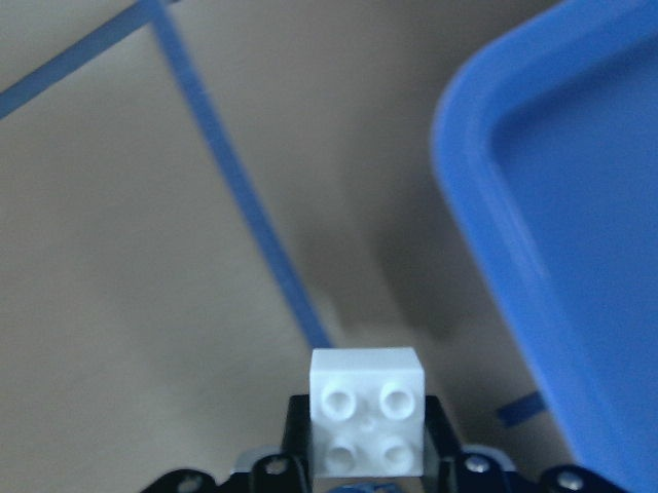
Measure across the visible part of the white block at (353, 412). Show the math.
Physical size ≈ 3.1 cm
Edge pixels: (311, 413), (424, 411)
Apparent size = √((424 − 311)² + (413 − 411)²) = 113 px
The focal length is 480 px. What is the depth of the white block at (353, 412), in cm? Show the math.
Distance from the camera = focal length × physical size ÷ apparent size = 480 × 3.1 ÷ 113 = 13.2 cm
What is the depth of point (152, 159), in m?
0.229
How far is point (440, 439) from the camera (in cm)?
12.8
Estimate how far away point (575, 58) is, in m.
0.180
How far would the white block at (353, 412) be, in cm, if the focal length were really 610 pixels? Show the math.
Distance from the camera = focal length × physical size ÷ apparent size = 610 × 3.1 ÷ 113 = 16.7 cm
